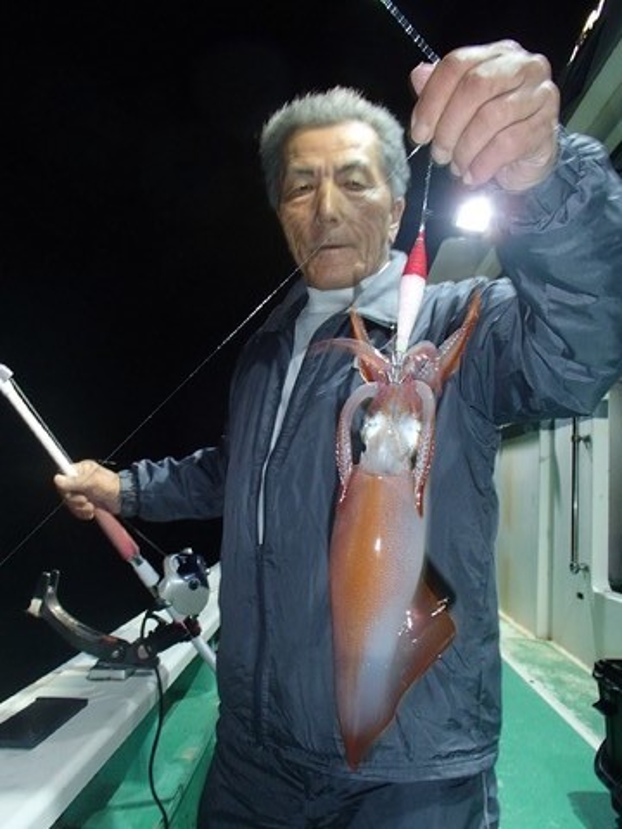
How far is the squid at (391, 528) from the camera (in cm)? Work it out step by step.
Edges: (382, 353), (352, 764)
Actual size ≈ 29.2 cm
Size in pixels = sqrt((382 - 352)^2 + (764 - 353)^2) = 412 px
Focal length ≈ 670 px
Depth = focal length * actual size / size in pixels = 670 * 29.2 / 412 = 47.5 cm
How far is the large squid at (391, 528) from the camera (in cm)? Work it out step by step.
Edges: (382, 353), (352, 764)
Actual size ≈ 29.2 cm
Size in pixels = sqrt((382 - 352)^2 + (764 - 353)^2) = 412 px
Depth = focal length * actual size / size in pixels = 670 * 29.2 / 412 = 47.5 cm
